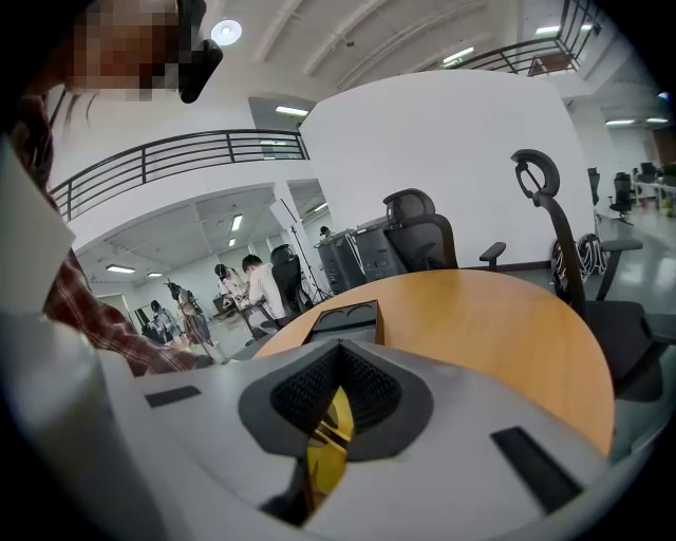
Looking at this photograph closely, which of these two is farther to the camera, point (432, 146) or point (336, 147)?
point (336, 147)

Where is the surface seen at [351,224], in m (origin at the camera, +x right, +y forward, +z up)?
(0.224, 3.045, 0.826)

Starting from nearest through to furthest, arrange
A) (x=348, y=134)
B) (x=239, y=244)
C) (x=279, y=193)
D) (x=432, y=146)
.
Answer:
1. (x=432, y=146)
2. (x=348, y=134)
3. (x=279, y=193)
4. (x=239, y=244)

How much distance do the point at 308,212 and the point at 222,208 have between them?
120.50 inches

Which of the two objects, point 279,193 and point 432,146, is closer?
point 432,146

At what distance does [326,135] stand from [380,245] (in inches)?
95.32

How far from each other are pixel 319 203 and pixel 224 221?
124.00 inches

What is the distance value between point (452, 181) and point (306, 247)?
2310 mm

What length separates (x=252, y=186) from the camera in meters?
2.472

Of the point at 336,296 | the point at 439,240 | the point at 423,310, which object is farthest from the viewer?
the point at 336,296

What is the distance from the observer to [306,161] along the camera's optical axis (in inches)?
121.18

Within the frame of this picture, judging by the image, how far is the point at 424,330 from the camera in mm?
399

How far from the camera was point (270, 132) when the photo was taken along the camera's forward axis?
9.024ft

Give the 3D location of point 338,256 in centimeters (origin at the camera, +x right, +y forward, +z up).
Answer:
(-1.9, 249.6, 16.7)

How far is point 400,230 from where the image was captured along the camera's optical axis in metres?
0.850

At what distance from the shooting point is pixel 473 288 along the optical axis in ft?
1.543

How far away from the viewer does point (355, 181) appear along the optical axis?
257.1 centimetres

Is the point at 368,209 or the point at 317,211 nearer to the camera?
the point at 368,209

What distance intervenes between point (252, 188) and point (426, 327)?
10.636 ft

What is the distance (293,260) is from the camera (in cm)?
179.3

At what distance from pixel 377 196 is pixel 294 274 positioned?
177.6 cm

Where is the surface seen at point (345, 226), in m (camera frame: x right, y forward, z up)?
(0.125, 3.162, 0.813)

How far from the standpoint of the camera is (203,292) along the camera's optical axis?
477.6 centimetres
